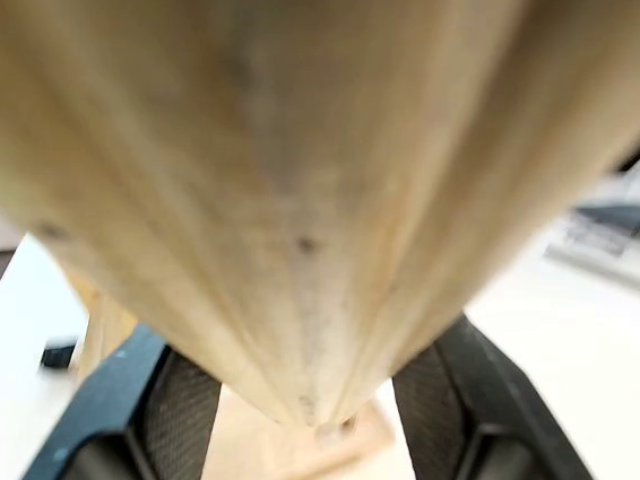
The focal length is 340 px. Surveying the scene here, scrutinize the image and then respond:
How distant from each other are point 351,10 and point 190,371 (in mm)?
66

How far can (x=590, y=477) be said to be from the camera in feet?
0.15

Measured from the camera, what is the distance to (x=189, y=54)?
0.115 feet

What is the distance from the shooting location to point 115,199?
43mm

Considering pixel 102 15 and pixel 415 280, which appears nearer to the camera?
pixel 102 15

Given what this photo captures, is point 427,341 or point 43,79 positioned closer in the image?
point 43,79

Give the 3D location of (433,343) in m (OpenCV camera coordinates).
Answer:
(0.022, 0.020, 0.065)

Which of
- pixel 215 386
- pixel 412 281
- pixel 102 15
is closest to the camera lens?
pixel 102 15

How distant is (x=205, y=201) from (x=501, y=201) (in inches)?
1.57

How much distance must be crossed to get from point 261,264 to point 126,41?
0.099ft

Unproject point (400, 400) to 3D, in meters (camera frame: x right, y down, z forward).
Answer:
(0.019, 0.039, 0.081)

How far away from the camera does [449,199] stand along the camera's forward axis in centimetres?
4.7

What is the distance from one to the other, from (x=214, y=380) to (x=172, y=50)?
68 millimetres

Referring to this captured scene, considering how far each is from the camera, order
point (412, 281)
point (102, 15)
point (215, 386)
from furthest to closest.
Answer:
point (215, 386), point (412, 281), point (102, 15)

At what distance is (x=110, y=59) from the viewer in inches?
1.38

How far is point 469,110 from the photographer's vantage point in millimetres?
41

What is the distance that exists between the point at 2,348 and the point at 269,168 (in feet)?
1.51

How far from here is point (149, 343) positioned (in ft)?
0.21

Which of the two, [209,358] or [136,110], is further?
[209,358]

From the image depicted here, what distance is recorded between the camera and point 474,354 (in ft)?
0.21

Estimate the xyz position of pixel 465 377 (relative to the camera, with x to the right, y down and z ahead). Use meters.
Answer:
(0.025, 0.024, 0.058)

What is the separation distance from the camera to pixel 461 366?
60 mm
